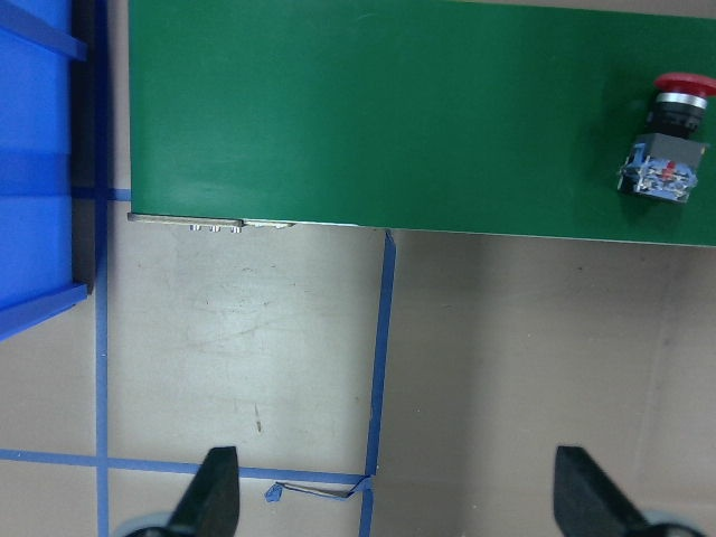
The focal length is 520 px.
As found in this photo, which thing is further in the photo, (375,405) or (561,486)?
(375,405)

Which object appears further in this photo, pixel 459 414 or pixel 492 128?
pixel 459 414

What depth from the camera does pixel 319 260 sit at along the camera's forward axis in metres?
0.436

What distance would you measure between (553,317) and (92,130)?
16.19 inches

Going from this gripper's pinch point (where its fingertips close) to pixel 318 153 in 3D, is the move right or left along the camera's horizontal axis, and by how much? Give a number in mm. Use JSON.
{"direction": "left", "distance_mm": 41}

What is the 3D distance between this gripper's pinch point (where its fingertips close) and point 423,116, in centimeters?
25.1

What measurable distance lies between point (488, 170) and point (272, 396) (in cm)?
26.3

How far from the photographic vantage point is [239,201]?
356 millimetres

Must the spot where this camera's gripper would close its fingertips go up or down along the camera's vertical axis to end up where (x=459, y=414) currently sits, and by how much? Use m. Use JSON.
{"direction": "down", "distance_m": 0.070}

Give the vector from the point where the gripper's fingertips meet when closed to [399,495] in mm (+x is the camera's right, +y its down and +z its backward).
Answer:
(23, 146, -310)

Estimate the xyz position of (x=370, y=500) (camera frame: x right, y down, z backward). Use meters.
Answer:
(0.009, 0.209, -0.471)

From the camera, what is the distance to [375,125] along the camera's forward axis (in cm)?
35.1

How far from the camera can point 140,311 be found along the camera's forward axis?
1.451 feet

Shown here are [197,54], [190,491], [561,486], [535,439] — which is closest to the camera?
[190,491]

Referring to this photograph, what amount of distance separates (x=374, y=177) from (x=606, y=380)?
280mm

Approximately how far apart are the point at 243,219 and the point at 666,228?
0.973 feet

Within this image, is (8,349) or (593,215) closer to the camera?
(593,215)

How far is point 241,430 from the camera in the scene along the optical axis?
460mm

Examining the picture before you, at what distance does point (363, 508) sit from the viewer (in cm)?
47.2

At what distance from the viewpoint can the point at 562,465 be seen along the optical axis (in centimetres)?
14.0

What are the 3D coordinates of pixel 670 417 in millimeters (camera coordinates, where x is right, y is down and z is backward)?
(276, 131, -460)

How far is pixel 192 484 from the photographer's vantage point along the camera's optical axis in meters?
0.122

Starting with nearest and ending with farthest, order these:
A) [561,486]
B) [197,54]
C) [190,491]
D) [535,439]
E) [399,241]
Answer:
[190,491], [561,486], [197,54], [399,241], [535,439]

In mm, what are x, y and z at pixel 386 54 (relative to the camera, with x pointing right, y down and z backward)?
(17, -143, -344)

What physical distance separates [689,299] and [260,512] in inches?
16.63

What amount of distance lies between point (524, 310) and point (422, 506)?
0.660 feet

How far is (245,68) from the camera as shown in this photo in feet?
1.128
